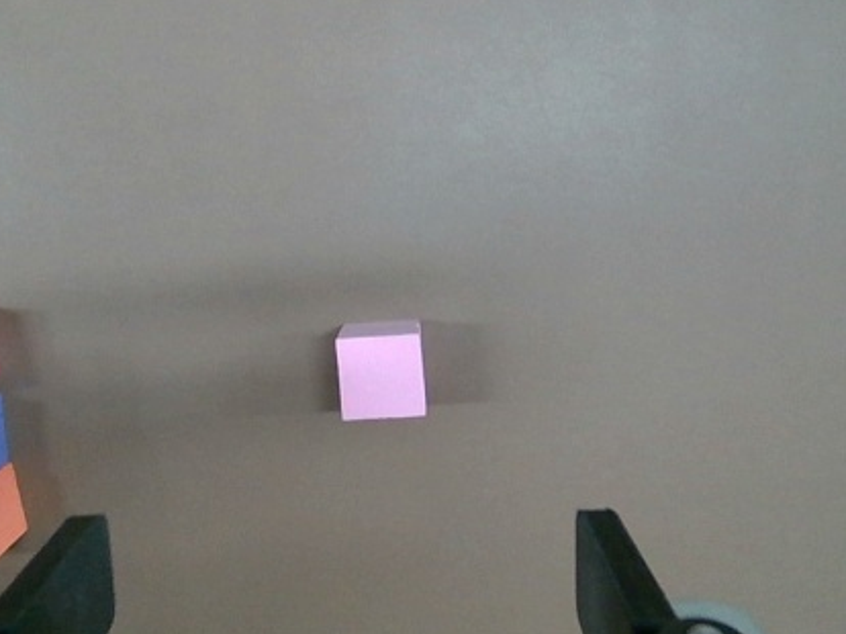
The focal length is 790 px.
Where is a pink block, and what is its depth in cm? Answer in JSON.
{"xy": [381, 354], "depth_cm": 55.7}
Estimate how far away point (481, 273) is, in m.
0.610
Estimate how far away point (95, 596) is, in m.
0.145
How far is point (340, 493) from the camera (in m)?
0.631
